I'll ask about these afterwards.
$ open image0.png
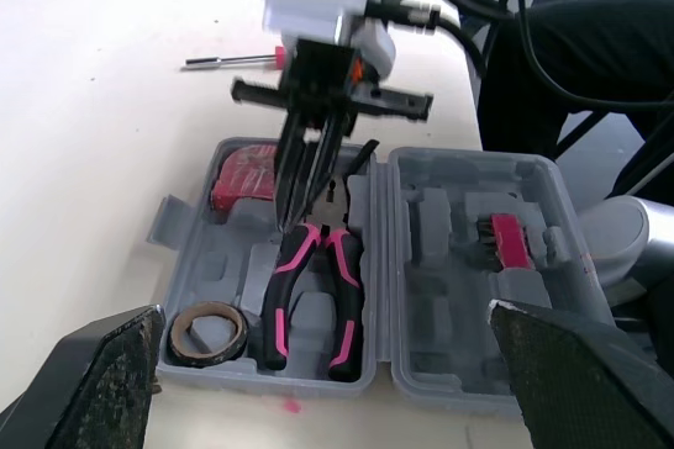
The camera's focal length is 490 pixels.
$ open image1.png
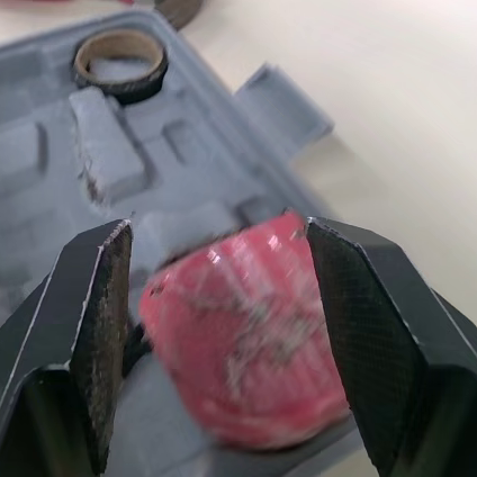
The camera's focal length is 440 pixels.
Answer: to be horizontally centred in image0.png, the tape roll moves right.
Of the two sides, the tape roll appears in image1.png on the left.
